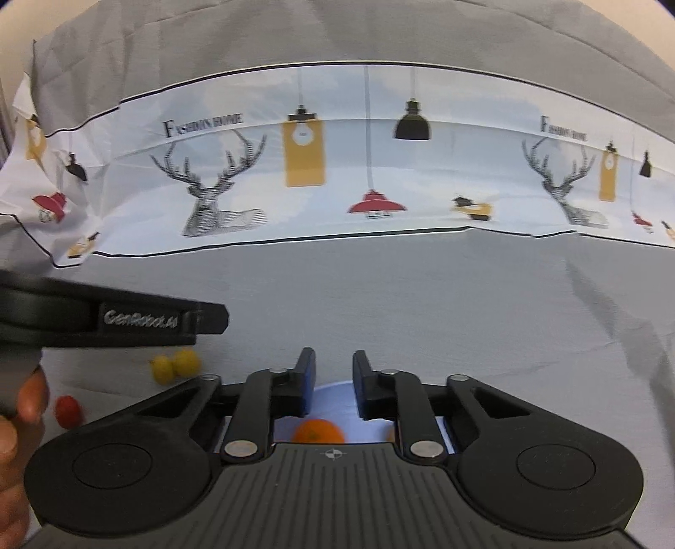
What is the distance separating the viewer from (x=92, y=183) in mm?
418

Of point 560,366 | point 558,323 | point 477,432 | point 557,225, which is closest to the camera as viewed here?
point 477,432

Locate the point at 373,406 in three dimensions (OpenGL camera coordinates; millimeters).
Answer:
(13, -40, -97)

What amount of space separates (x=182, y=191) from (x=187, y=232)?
3.96 inches

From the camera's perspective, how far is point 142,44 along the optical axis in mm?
317

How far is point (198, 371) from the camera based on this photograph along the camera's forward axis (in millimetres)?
266

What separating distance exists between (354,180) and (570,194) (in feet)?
1.396

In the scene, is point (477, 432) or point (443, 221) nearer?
point (477, 432)

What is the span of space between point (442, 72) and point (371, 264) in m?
0.321

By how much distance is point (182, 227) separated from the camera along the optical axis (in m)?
0.419

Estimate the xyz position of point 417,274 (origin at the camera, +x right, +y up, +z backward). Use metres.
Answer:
(0.093, 0.009, -0.343)

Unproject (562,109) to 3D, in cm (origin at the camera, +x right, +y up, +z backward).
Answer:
(40.8, 30.8, -38.9)

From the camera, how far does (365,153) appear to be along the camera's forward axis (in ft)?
1.498

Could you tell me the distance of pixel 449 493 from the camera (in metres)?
0.043

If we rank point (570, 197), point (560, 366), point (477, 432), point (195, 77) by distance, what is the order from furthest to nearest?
point (570, 197) → point (195, 77) → point (560, 366) → point (477, 432)

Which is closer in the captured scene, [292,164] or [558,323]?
[558,323]

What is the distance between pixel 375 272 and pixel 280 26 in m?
0.376

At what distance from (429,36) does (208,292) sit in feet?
1.539

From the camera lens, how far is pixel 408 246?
37.4cm

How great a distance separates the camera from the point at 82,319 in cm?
7.1

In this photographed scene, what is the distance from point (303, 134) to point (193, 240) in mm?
223

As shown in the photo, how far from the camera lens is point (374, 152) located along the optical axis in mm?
456

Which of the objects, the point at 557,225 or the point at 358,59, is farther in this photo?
the point at 557,225
